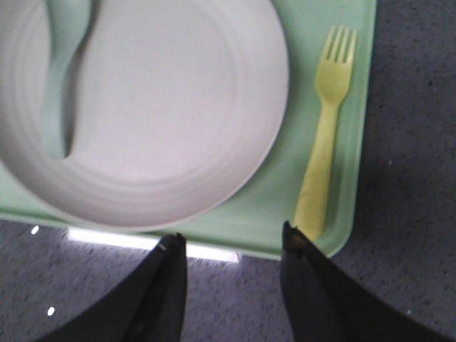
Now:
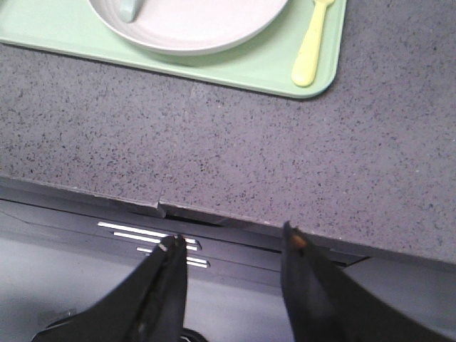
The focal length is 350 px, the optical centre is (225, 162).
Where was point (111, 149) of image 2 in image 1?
out of view
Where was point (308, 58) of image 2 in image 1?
[315, 194]
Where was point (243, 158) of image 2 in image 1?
out of view
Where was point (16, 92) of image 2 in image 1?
out of view
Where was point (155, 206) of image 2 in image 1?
out of view
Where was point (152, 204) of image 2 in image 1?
out of view
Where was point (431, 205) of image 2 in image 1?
out of view
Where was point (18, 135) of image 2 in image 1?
out of view
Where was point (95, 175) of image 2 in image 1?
out of view
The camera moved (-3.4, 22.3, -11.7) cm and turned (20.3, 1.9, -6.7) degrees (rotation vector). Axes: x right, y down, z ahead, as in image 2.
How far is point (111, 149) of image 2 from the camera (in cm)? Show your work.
Match in image 1: out of view, so can't triangulate
Estimated depth ≈ 32.6 cm
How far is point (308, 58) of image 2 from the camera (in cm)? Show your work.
Match in image 1: (315, 194)
Lens distortion: small
With the camera's turn undone = (315, 194) rotated by (-20.3, -1.9, 6.7) degrees = (299, 339)
Parallax in y = 339 - 58 = 281 px
Pixels from centre = 339 - 162 = 177 px
Depth = (focal length · move down - pixels from centre · move ahead) / parallax = (350 · 22.3 - 177 · (-11.7)) / 281 = (7805 - (-2070.9)) / 281 = 9875.9 / 281 = 35.1 cm
